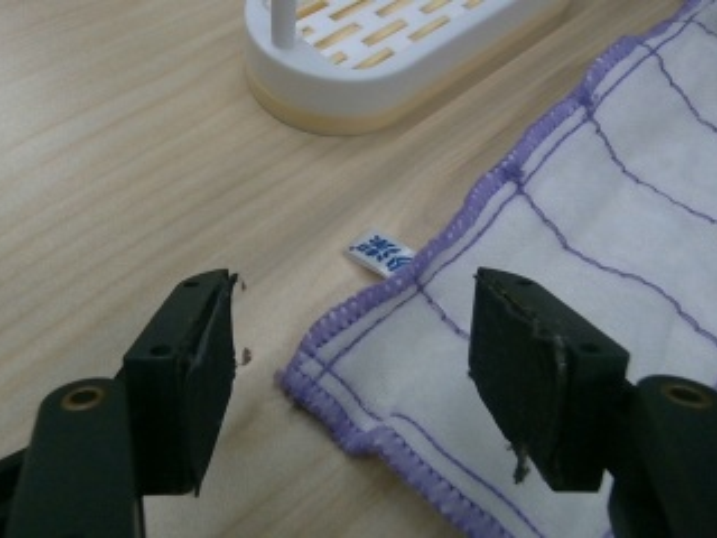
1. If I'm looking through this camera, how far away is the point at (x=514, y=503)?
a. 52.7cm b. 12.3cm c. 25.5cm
b
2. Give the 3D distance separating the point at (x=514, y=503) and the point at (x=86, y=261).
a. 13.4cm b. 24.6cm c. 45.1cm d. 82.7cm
a
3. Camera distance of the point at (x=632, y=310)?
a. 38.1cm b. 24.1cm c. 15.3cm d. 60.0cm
c
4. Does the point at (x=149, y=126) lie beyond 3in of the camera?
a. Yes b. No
a
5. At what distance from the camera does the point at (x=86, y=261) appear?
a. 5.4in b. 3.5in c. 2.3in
a
